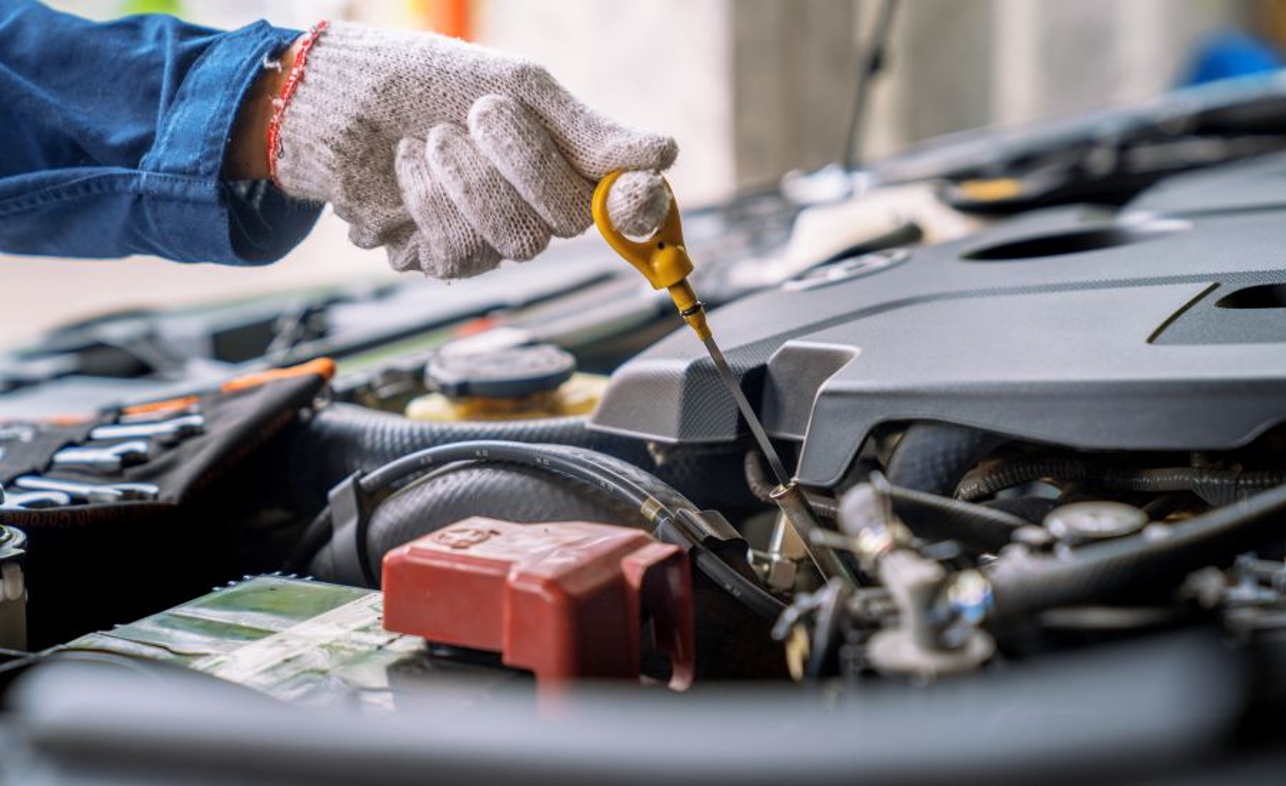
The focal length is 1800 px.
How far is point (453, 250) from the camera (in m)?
0.778
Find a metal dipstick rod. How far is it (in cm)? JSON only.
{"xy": [693, 312], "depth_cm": 75.3}
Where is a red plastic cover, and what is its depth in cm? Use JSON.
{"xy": [546, 598], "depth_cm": 61.2}
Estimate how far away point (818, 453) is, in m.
0.711
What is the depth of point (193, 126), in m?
0.798
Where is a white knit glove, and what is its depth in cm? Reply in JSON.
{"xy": [456, 150], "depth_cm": 75.9}
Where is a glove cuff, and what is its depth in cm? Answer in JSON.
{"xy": [320, 112], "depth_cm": 77.4}
